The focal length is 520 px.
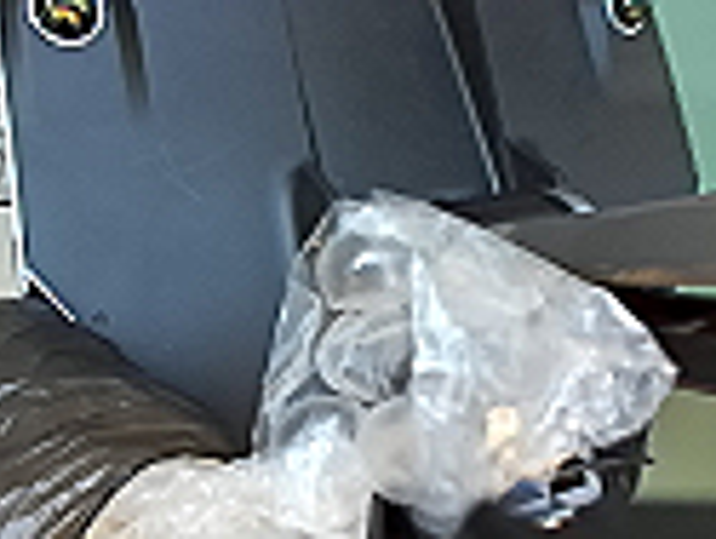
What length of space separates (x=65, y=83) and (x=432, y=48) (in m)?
0.348

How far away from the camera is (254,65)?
43.3 cm

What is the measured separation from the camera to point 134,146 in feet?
1.276

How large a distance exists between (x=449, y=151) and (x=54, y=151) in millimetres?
351

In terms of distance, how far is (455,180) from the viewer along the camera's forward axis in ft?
1.700

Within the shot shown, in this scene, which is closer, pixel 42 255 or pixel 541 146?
pixel 42 255

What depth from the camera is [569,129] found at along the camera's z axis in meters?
0.542

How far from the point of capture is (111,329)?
0.365 m

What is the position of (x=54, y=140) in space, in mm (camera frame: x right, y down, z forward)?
(-225, -96, 369)

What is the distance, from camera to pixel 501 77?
0.522 meters

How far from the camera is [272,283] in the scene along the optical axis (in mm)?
406

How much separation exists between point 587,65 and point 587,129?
7.0 cm

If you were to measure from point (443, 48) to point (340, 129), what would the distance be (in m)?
0.156

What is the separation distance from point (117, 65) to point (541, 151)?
0.390 meters

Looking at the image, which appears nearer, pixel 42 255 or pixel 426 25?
pixel 42 255

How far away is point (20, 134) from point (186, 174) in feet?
0.395

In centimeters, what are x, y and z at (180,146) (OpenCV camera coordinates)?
(-14.0, -9.7, 40.1)

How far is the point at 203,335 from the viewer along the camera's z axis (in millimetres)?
385

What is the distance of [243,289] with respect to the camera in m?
0.399

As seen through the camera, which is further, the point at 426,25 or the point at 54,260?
the point at 426,25

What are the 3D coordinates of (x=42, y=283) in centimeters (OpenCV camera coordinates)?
(-22.3, 1.0, 35.2)
